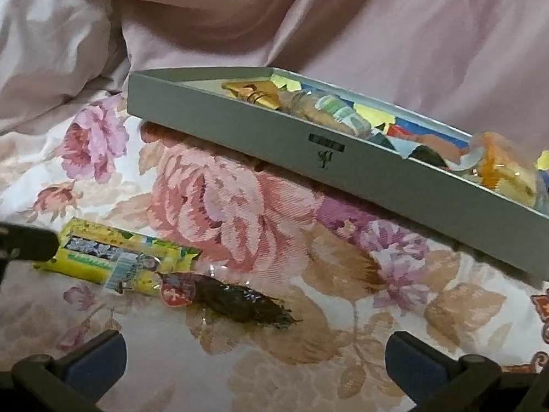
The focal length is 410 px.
> What's the range from the camera to the packet? Round it. Write numbers in words.
Twenty-six centimetres.
> Can I get the width of the dark snack? Round it. Write numbers in words.
Two centimetres.
> Roughly how long would you say the dark snack is? Round it. Write numbers in words.
Eight centimetres.
